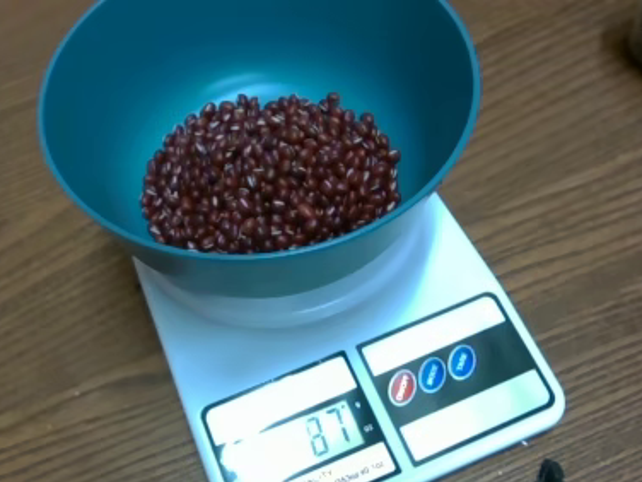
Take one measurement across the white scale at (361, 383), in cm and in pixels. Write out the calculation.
Physical size ≈ 15.0 cm
Opposite edges: (186, 412), (507, 299)
Size in pixels = √((507 − 186)² + (412 − 299)²) = 340 px
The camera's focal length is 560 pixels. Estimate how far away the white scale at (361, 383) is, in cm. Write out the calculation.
Depth = focal length × physical size / size in pixels = 560 × 15.0 / 340 = 24.7 cm
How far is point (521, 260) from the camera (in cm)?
27.8
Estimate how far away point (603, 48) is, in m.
0.340
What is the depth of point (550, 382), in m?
0.234
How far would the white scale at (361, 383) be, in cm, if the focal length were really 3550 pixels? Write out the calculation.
Depth = focal length × physical size / size in pixels = 3550 × 15.0 / 340 = 156.6 cm
